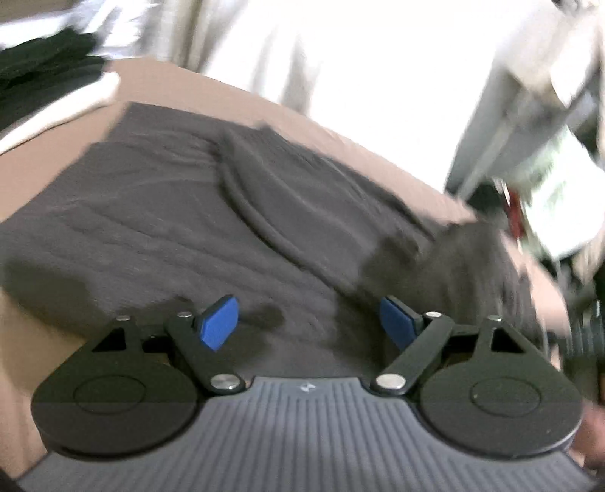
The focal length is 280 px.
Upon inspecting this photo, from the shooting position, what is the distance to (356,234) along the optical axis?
312 millimetres

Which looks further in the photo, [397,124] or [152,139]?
[397,124]

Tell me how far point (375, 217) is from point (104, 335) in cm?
32.2

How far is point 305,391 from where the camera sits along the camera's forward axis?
6.1cm

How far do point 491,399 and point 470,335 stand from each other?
3.9 cm

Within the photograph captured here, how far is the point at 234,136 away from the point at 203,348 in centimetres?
32.2

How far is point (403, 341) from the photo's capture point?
11.5 cm

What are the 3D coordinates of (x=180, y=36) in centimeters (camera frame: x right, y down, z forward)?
(-57.7, -97.9, 92.2)

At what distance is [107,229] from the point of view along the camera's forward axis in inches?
7.84

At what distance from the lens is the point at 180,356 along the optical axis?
3.03 inches

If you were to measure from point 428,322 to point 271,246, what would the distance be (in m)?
0.174

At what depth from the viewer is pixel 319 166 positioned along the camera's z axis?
382 millimetres

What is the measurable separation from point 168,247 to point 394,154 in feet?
2.299

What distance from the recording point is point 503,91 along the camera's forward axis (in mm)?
666

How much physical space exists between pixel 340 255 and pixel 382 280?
0.050 meters

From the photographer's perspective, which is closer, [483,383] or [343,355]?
[483,383]

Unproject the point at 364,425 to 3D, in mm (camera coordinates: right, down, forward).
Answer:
(12, 37, 50)

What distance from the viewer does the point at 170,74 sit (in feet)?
1.544

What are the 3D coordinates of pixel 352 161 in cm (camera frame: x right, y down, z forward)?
(8.1, -15.3, 46.7)

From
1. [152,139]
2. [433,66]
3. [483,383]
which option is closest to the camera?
[483,383]

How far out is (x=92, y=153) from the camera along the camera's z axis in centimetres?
23.7

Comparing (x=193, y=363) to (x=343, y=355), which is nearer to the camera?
(x=193, y=363)

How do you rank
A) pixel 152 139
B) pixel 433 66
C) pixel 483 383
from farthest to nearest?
pixel 433 66 → pixel 152 139 → pixel 483 383
